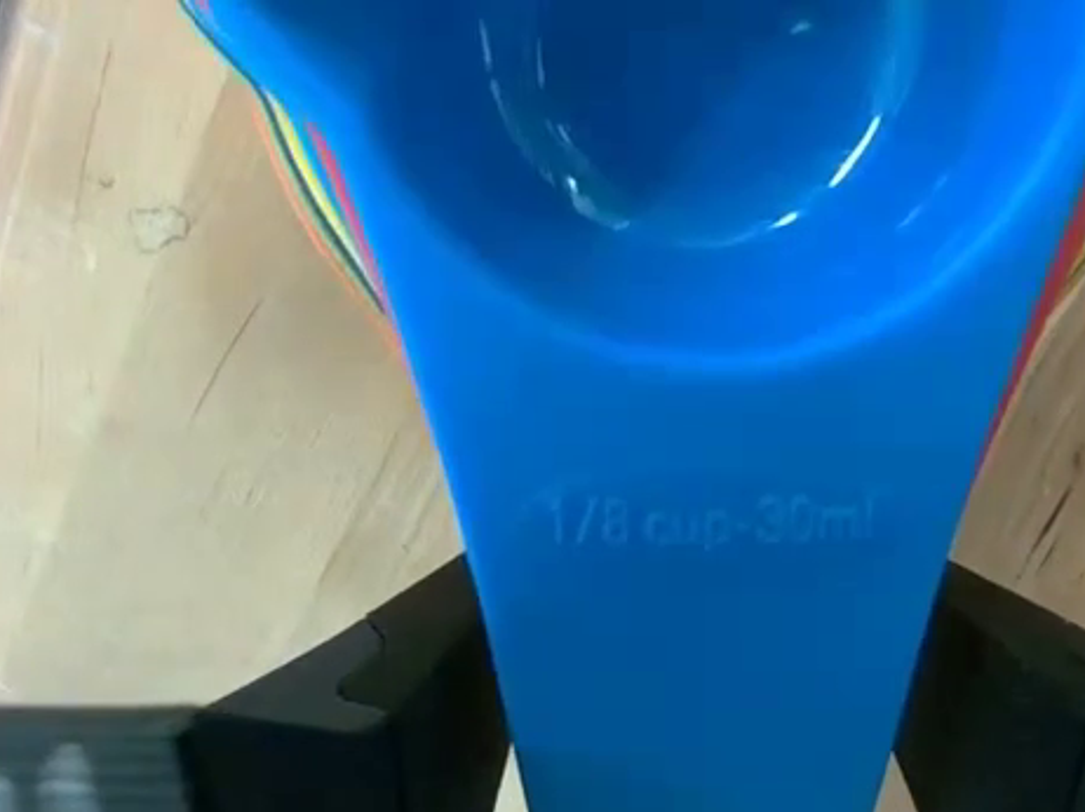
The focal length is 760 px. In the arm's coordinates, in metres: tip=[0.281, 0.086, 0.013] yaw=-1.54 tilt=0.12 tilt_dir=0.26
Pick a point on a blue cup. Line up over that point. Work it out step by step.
Blue cup: at (696, 212)
Going straight down, the gripper lands at: (702, 562)
Error right in the image ≈ -0.004 m
Error up in the image ≈ 0.047 m
Image right, in the arm's axes = (cos(yaw), sin(yaw)) = (cos(-1.54), sin(-1.54)) = (0.031, -1.000)
Image up, in the arm's axes = (-sin(yaw), cos(yaw)) = (1.000, 0.031)
Move = error right · image right + error up · image up = -0.004 · (0.031, -1.000) + 0.047 · (1.000, 0.031) = (0.047, 0.005) m
Target = tip + move = (0.281, 0.086) + (0.047, 0.005) = (0.328, 0.091) m
Distance to move = √(0.047² + 0.005²) = 0.047 m
Already lined up (within 0.02 m)? 0.047 ≥ 0.02, so no
